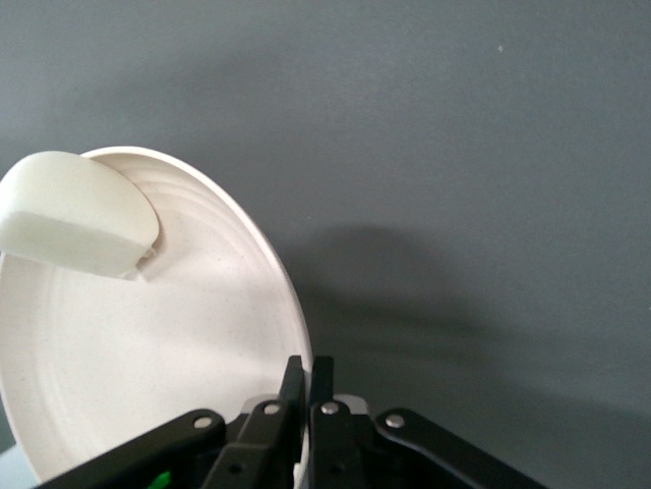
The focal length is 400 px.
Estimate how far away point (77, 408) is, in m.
0.216
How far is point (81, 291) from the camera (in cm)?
21.4
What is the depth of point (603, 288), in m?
0.199
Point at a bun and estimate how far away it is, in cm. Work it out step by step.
Location: (75, 214)
Opposite edges: (66, 268), (90, 160)
Size in the image = sqrt((90 - 66)**2 + (268 - 160)**2) = 111 px
Actual size ~ 4.9 cm
Distance = focal length * actual size / size in the image = 400 * 4.9 / 111 = 17.7 cm
